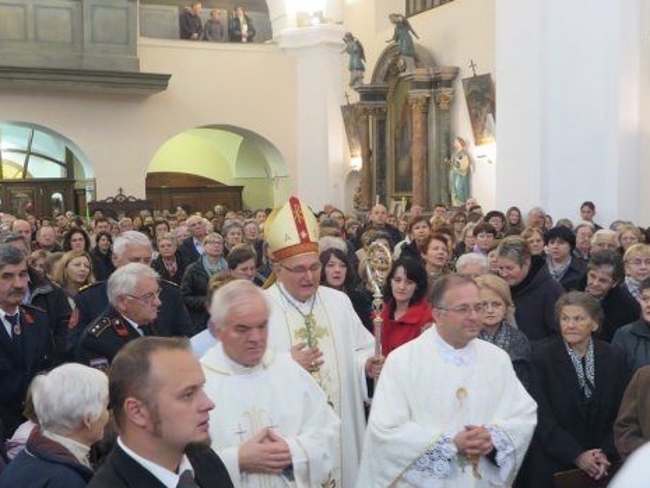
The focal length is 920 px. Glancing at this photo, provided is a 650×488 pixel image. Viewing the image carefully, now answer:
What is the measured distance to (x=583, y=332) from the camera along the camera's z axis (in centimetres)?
451

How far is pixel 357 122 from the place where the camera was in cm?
2117

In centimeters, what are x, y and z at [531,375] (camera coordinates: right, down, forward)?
(105, 67, 462)

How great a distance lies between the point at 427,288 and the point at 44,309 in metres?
2.29

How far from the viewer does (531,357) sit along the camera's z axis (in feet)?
15.4

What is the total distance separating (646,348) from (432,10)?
1483 cm

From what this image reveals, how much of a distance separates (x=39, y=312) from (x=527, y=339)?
2798 mm

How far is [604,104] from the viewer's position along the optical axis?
1363cm

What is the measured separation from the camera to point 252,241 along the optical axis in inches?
429

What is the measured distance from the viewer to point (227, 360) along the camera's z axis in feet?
11.8

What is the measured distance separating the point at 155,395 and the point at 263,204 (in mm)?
23045

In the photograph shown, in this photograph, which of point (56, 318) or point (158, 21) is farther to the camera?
point (158, 21)

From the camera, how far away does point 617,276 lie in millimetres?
5968

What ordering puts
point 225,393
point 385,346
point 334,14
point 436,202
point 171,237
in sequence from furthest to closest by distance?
point 334,14 > point 436,202 > point 171,237 > point 385,346 > point 225,393

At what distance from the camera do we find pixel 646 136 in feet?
44.3

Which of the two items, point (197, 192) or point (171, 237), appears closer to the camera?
point (171, 237)

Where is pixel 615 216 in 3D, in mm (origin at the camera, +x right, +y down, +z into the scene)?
(4360, -419, 13703)

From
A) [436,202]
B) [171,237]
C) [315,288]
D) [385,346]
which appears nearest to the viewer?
[315,288]

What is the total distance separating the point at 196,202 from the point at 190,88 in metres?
4.11

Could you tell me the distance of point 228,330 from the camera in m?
3.49

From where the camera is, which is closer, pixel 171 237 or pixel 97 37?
pixel 171 237

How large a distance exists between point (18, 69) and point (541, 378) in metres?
17.5

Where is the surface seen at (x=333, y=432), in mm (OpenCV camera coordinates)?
(33, 750, 3627)
